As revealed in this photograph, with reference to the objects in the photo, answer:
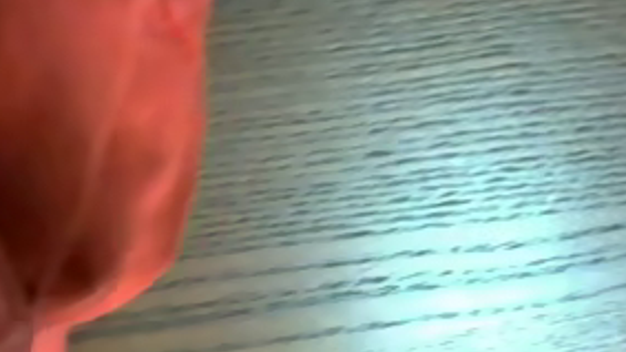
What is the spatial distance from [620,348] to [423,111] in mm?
105

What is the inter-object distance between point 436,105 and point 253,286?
2.26 inches

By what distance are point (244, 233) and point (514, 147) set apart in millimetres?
65

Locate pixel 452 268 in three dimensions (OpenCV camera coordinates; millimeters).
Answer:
(34, 23, 179)

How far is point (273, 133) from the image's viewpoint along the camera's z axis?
0.15 metres

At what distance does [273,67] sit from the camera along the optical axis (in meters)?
0.14

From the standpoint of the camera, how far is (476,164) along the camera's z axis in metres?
0.17

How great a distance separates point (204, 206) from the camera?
0.15 m

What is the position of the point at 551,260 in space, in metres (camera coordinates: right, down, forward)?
(0.060, 0.022, 0.188)

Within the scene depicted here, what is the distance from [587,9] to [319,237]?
7.5cm

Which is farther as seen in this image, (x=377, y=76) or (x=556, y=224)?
(x=556, y=224)

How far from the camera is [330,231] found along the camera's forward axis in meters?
0.16

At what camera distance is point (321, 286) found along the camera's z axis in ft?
0.56

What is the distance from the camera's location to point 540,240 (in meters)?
0.18

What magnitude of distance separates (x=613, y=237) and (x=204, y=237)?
4.20 inches

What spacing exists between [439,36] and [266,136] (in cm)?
4.0

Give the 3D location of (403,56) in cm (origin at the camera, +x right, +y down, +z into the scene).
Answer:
(1.8, -2.4, 15.0)

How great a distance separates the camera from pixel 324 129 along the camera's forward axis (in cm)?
15.2

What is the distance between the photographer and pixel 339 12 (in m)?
0.14
